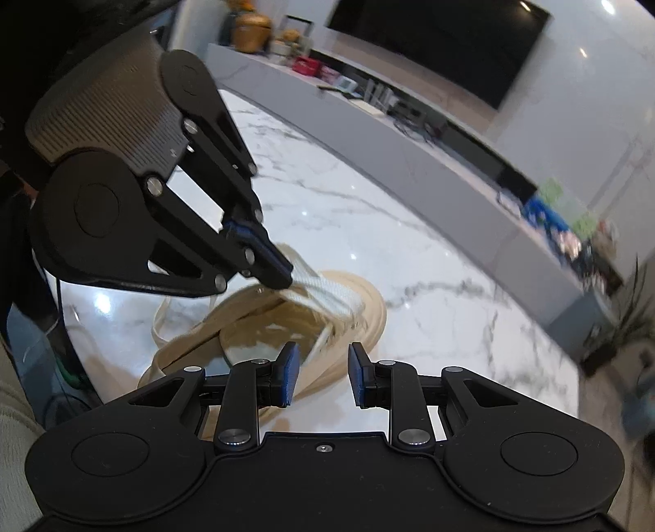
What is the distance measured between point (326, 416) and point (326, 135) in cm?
171.4

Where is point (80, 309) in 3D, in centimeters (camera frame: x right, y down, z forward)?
(-22.9, 3.2, 22.0)

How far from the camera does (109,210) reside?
0.08 m

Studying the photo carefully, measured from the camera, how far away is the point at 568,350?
3.418 feet

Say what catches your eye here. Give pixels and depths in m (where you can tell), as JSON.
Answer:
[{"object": "cream canvas shoe", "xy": [283, 323]}, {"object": "lace", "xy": [328, 289]}, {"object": "white marble table", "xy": [430, 287], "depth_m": 0.436}, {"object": "dark screen", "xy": [442, 45], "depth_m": 1.174}]

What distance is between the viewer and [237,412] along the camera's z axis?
0.07 metres

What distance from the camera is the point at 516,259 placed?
128.6cm

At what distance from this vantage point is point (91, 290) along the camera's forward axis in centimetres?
23.7

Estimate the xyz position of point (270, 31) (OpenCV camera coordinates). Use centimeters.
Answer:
(-42.1, -187.9, 178.0)

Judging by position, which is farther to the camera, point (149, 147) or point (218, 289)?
point (218, 289)

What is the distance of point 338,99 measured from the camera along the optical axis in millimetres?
1536

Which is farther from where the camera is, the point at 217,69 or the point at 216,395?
the point at 217,69

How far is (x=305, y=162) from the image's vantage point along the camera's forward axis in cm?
56.1

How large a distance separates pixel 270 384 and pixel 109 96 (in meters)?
0.12

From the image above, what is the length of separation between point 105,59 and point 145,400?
115mm

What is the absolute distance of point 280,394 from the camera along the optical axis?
0.302ft

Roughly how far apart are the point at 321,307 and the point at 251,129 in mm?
529

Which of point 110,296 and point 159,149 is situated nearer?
point 159,149
